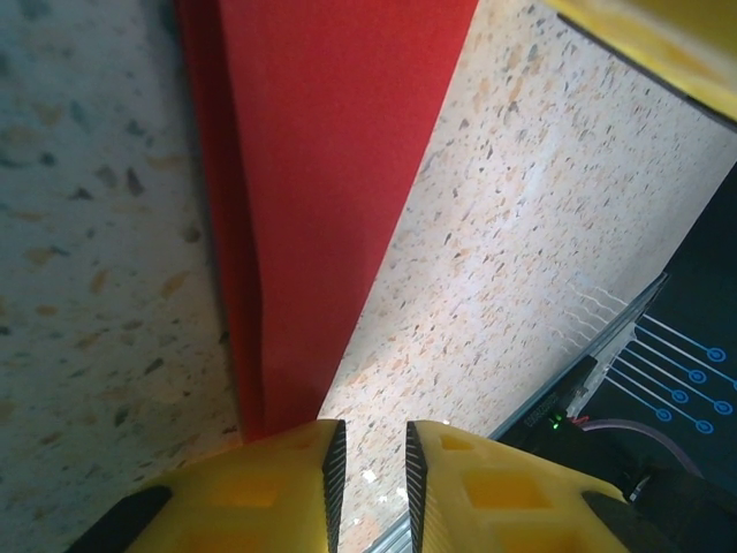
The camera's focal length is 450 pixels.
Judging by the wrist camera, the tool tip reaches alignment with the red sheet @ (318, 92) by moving up.
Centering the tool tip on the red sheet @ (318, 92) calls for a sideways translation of 0.7 centimetres to the left.
